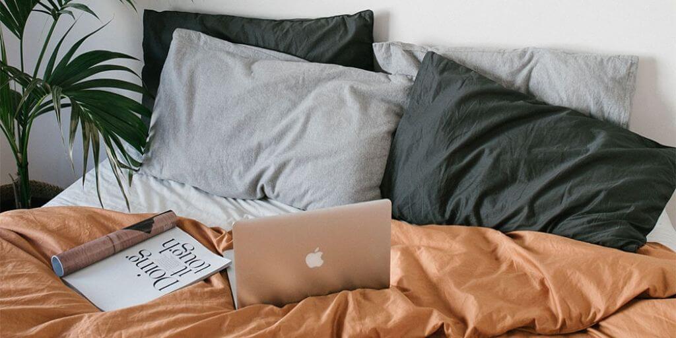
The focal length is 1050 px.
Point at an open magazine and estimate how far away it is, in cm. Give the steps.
Position in the image: (137, 264)
Endpoints: (59, 275), (229, 260)
Size in the image = √((229 − 59)² + (275 − 260)²) = 171 px
True size ≈ 33.5 cm
Distance from the camera = focal length × true size / size in the image = 1050 × 33.5 / 171 = 205.7 cm
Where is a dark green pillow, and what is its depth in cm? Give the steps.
Position in the image: (261, 33)
Endpoints: (144, 39), (371, 35)
Size in the image = √((371 − 144)² + (39 − 35)²) = 227 px
True size ≈ 54.3 cm
Distance from the camera = focal length × true size / size in the image = 1050 × 54.3 / 227 = 251.2 cm
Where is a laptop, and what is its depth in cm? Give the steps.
Position in the image: (310, 253)
Endpoints: (226, 271), (389, 237)
Size in the image = √((389 − 226)² + (271 − 237)²) = 167 px
True size ≈ 29.4 cm
Distance from the camera = focal length × true size / size in the image = 1050 × 29.4 / 167 = 184.9 cm
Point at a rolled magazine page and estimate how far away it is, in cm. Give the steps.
Position in the image: (111, 244)
Endpoints: (53, 269), (175, 216)
Size in the image = √((175 − 53)² + (269 − 216)²) = 133 px
True size ≈ 26.5 cm
Distance from the camera = focal length × true size / size in the image = 1050 × 26.5 / 133 = 209.2 cm
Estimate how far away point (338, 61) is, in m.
2.46
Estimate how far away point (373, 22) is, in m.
2.47
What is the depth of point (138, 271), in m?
2.04
